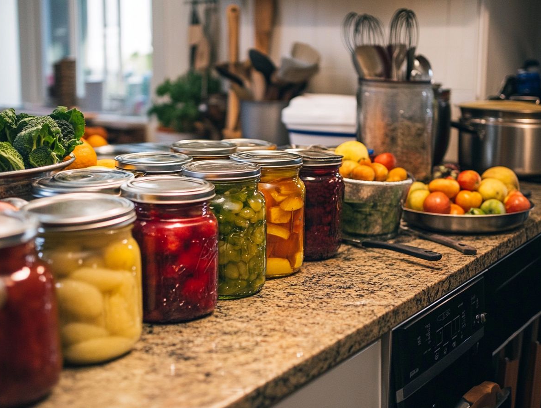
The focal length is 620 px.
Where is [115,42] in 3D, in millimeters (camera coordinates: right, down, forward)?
(-1084, -1129, 4327)

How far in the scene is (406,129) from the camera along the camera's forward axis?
1560mm

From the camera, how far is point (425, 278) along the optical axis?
104 cm

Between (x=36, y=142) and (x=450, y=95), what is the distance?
1443 mm

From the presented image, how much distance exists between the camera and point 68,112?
967 mm

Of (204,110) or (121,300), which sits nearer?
(121,300)

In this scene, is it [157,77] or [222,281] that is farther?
[157,77]

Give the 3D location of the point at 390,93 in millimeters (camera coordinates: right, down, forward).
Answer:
(300, -276, 1548)

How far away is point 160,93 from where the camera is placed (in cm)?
281

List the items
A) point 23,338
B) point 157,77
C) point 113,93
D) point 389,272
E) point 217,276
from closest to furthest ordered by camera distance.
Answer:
point 23,338 → point 217,276 → point 389,272 → point 157,77 → point 113,93

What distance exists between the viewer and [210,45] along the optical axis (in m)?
2.98

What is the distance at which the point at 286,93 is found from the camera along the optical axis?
2423 millimetres

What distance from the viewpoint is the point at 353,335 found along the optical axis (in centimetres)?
81

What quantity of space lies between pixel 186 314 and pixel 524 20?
6.98 feet

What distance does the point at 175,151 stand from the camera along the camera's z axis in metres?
1.12

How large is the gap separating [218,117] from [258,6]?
0.50 m

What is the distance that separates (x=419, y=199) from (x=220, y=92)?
172cm

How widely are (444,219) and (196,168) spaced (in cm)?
65

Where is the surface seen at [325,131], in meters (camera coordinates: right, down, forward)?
(0.18, -0.24, 2.03)

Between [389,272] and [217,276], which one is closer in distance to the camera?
[217,276]

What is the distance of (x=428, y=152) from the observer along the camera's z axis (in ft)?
5.24

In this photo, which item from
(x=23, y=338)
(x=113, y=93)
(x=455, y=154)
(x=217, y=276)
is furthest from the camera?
(x=113, y=93)

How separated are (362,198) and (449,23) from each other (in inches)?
47.6
